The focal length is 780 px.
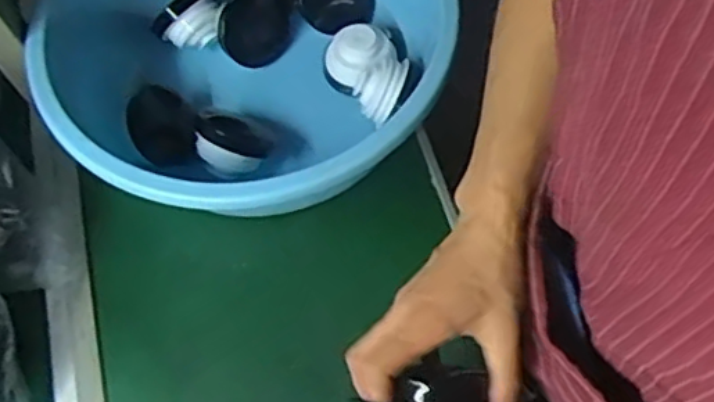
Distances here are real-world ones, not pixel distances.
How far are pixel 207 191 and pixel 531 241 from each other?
0.809 feet

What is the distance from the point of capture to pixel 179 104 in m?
0.767

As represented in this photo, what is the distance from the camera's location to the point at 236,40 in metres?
0.763

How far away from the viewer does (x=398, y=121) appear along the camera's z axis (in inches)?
24.14

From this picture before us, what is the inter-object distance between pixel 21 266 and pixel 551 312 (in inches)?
17.98

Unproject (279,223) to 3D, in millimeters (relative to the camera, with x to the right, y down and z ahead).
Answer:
(-70, 20, 715)

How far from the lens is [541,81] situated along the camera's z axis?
0.469m

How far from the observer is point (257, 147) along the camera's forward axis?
721mm

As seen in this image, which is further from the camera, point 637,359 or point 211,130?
point 211,130

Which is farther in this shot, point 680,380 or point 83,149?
point 83,149

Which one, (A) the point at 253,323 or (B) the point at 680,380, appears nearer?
(B) the point at 680,380

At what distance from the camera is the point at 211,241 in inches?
28.29

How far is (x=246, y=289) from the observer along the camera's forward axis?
27.80 inches

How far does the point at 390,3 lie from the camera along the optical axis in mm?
755

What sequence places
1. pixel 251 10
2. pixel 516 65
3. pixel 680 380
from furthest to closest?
pixel 251 10, pixel 516 65, pixel 680 380

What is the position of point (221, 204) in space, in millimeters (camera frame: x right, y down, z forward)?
(-102, 2, 597)

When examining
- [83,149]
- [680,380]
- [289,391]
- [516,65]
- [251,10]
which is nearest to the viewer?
[680,380]

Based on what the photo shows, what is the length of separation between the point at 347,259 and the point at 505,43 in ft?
0.989

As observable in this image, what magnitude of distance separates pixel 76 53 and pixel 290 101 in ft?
0.650

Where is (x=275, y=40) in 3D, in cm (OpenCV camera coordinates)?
(-8.2, -16.2, 78.3)

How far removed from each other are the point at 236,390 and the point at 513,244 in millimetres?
304

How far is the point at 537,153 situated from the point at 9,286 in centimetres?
47.3

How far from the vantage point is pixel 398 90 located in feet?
2.293
